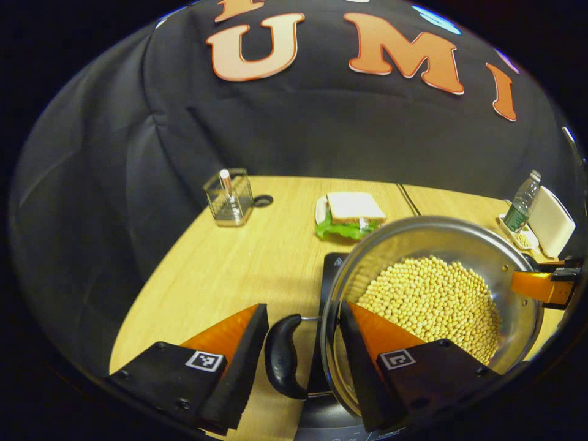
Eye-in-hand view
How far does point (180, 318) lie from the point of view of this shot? 0.24 m
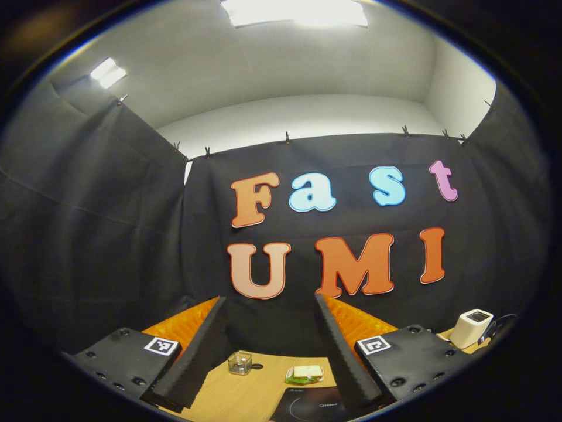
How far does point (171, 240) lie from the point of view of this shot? 0.73 m
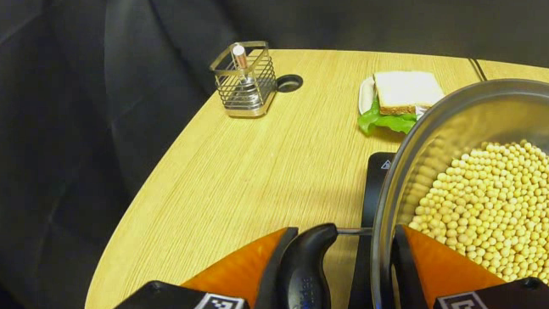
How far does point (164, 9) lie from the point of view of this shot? 0.53 m
